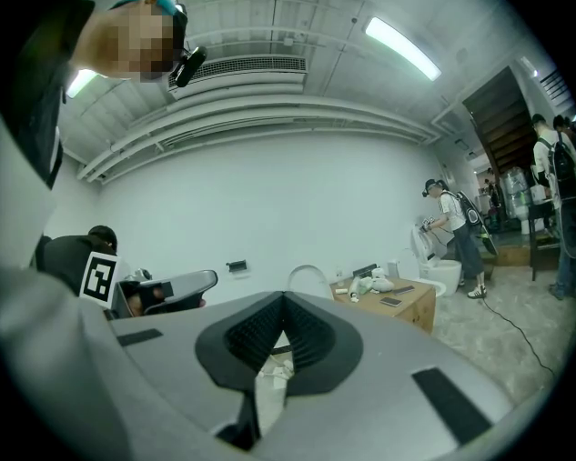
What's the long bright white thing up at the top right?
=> It's a lit fluorescent-style ceiling light.
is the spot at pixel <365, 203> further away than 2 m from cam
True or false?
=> False.
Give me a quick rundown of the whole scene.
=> It's a fisheye view of an indoor room with a plain white wall and exposed pipes overhead. A gripper fills the foreground, with a low wooden table holding assorted items beyond it. Several people are around the room, including one by a white toilet on the right.
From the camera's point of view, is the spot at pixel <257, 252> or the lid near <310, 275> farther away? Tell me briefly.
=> Probably the spot at pixel <257, 252>.
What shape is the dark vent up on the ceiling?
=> It's a long, narrow rectangle with slats.
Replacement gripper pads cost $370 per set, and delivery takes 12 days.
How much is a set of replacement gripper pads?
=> $370 per set.
